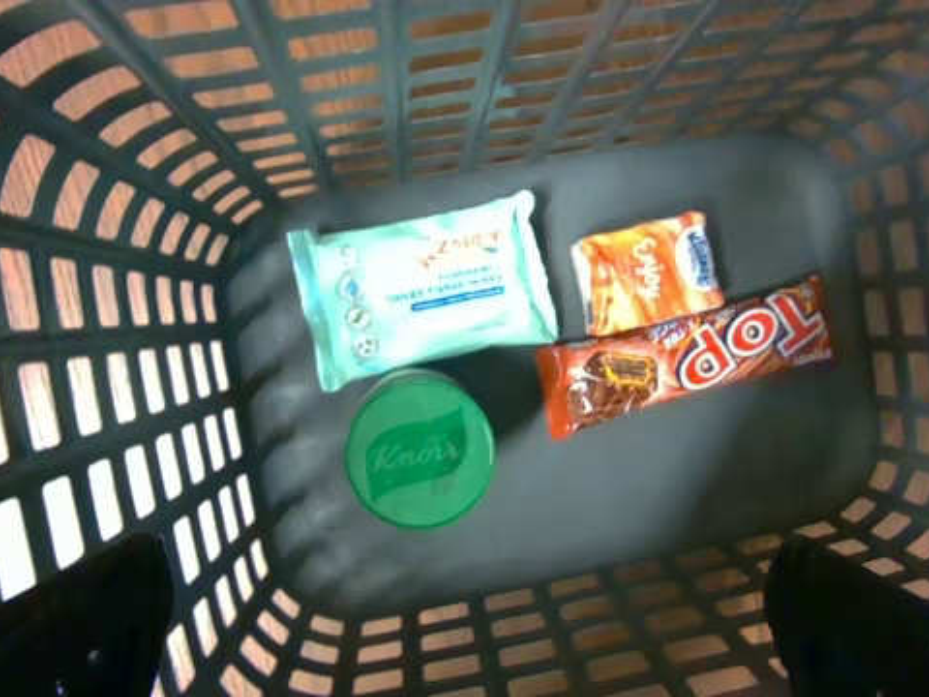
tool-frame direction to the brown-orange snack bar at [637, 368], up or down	down
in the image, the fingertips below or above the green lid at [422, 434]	below
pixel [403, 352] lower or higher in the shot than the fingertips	higher
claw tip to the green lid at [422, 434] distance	17.7 centimeters
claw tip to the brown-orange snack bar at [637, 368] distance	27.0 centimeters
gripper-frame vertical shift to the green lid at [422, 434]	8.0 centimeters down
